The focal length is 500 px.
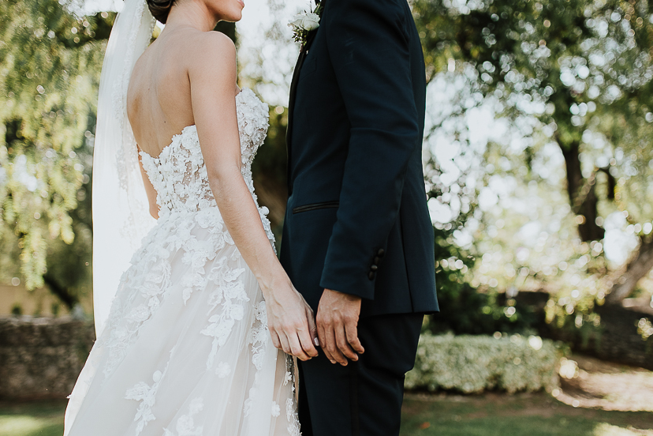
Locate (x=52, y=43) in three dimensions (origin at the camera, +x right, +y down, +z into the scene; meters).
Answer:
(-2.28, -1.45, 4.06)

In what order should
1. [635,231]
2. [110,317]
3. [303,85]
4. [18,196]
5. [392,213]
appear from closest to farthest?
[392,213] → [303,85] → [110,317] → [18,196] → [635,231]

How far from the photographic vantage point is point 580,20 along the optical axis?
16.9 feet

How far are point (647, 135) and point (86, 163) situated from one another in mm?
9581

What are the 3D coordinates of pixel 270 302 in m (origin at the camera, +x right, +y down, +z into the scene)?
(-0.16, 0.24, 1.41)

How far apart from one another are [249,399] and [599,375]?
843 cm

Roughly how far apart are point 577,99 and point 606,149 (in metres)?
4.89

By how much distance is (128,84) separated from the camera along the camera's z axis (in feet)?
6.96

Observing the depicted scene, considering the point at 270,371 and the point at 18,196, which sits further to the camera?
the point at 18,196

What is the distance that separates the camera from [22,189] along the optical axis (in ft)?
14.6

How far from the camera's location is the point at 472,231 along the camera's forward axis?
584 centimetres

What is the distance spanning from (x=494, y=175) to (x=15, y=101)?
5.16m

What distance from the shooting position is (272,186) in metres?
6.54

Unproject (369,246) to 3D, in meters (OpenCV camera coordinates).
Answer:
(0.10, 0.07, 1.22)

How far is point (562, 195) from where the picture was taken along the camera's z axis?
1594 cm

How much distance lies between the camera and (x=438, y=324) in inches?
309

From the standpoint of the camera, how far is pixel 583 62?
564 centimetres

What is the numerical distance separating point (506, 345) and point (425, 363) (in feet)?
3.84

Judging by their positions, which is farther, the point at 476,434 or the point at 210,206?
the point at 476,434

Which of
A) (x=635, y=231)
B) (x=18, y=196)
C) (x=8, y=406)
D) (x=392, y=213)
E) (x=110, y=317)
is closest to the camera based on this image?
(x=392, y=213)

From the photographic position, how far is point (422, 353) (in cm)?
682

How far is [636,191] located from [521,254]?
2.33 meters
